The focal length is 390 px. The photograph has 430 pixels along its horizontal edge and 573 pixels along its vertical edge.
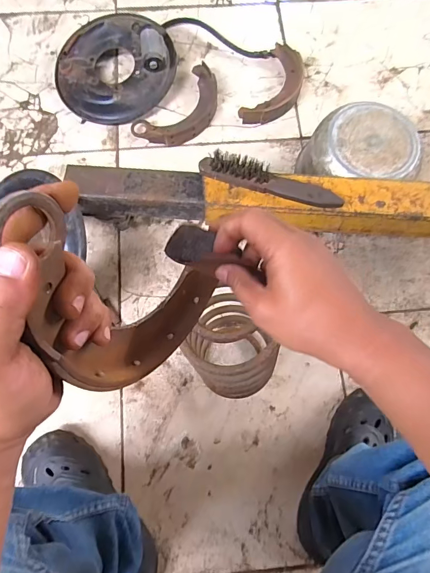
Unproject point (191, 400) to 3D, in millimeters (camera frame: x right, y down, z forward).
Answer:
(-42, 204, 699)

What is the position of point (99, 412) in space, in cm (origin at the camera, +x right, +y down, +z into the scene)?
(-20.5, 22.5, 69.2)

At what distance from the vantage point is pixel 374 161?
0.695 m

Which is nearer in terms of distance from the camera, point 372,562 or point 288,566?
point 372,562

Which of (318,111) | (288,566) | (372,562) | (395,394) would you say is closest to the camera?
(395,394)

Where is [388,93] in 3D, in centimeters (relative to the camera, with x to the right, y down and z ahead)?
(39.0, -43.5, 87.9)

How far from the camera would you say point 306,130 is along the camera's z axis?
2.818 feet

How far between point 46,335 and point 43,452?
1.672 ft

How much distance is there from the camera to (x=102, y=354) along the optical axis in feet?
0.854

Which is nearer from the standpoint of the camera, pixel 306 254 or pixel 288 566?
pixel 306 254

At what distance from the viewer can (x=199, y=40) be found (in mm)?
918

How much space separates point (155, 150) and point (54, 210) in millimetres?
692

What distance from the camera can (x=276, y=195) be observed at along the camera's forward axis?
24.79 inches

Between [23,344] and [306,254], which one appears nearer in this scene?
[23,344]

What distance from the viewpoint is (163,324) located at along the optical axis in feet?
1.069

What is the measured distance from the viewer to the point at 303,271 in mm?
248

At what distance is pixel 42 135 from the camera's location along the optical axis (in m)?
0.852

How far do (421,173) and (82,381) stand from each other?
2.869 feet

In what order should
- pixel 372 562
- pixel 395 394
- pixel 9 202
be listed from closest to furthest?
pixel 9 202, pixel 395 394, pixel 372 562

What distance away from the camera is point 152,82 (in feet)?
2.751

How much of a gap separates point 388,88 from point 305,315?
0.858 m

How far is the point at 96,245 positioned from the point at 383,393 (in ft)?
2.158

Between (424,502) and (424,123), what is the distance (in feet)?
2.692
